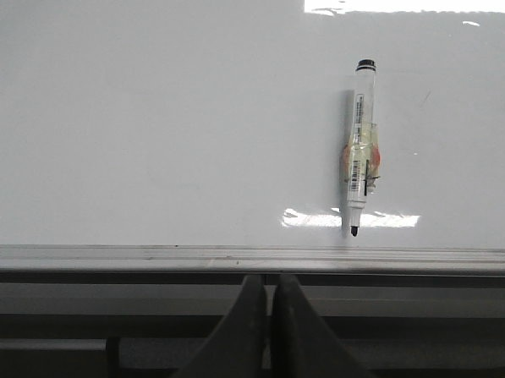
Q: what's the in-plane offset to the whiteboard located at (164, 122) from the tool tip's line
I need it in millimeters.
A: 83 millimeters left / 2 millimeters up
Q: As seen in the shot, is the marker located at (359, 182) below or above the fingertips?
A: above
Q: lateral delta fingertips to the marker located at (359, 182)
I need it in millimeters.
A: 69 millimeters right
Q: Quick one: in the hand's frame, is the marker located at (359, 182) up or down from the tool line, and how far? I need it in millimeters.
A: 34 millimeters down
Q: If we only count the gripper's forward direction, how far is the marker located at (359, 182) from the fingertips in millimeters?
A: 193 millimeters
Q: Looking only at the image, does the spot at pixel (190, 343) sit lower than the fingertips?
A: yes
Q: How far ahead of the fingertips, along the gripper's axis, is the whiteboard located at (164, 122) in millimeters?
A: 239 millimeters
